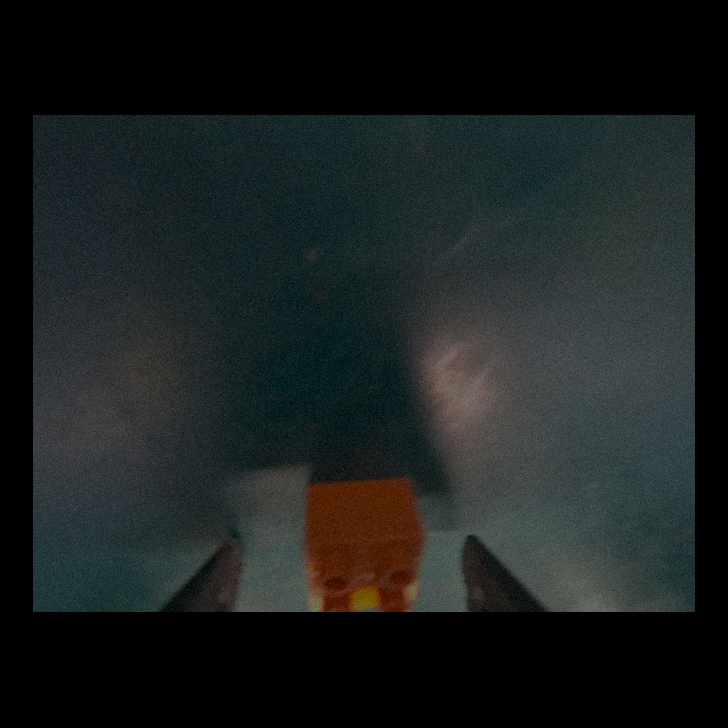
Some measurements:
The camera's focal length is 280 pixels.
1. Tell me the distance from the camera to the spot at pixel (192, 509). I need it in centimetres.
8.1 centimeters
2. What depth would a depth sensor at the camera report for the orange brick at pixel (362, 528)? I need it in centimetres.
7.0 centimeters
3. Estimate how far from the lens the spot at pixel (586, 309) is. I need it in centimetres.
6.8 centimeters
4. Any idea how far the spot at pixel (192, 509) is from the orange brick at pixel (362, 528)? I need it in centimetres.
5.3 centimeters
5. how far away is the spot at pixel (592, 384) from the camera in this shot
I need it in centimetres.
7.8 centimeters
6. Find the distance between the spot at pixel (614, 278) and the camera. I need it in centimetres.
6.6 centimeters
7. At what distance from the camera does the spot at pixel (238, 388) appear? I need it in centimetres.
6.6 centimeters
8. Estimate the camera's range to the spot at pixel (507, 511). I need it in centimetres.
9.9 centimeters
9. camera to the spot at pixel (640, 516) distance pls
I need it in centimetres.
10.9 centimeters
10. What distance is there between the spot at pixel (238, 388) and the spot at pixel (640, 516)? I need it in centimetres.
15.2 centimeters
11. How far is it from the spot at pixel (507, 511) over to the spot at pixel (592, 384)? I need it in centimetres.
5.0 centimeters
